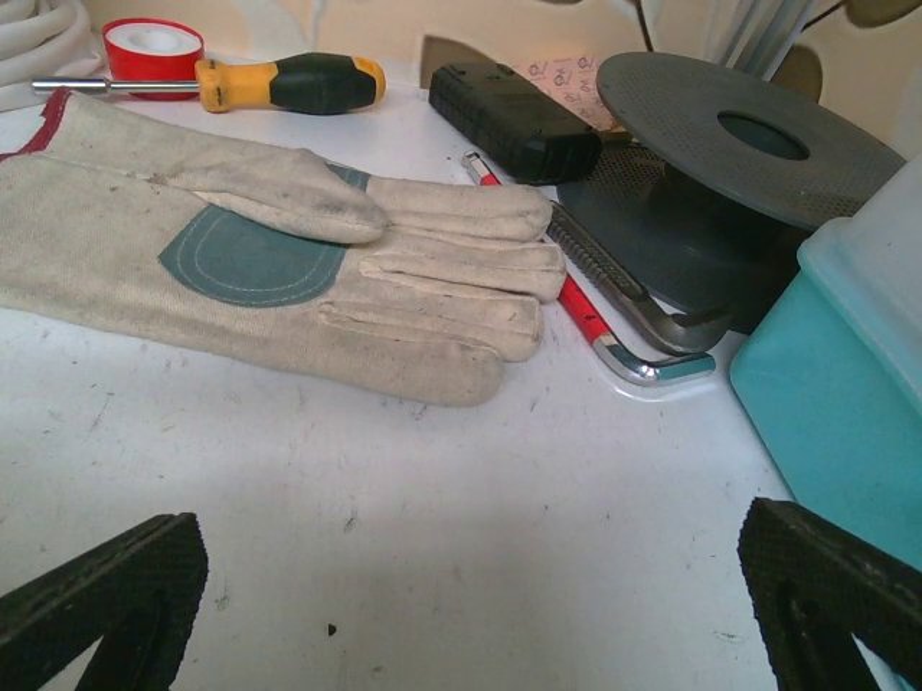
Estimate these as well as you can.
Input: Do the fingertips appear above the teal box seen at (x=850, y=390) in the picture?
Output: No.
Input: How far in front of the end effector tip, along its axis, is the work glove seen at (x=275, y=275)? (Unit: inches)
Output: 5.5in or so.
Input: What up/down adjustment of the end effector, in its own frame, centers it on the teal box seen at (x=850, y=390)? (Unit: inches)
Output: Move the gripper 1.2in down.
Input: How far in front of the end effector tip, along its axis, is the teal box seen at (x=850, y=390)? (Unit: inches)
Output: 3.9in or so.
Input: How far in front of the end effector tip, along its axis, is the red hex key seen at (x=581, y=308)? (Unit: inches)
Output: 6.6in or so.
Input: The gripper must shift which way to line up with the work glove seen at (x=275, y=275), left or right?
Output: Left.
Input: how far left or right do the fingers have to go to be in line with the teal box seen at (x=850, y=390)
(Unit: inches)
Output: About 5.4in to the right.
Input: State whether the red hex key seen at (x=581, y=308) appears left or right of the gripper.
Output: Right!
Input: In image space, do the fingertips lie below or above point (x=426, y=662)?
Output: In the photo, the fingertips are above point (x=426, y=662).
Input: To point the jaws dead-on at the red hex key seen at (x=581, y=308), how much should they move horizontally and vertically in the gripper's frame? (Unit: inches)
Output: Shift 2.1in to the right and 1.2in down.
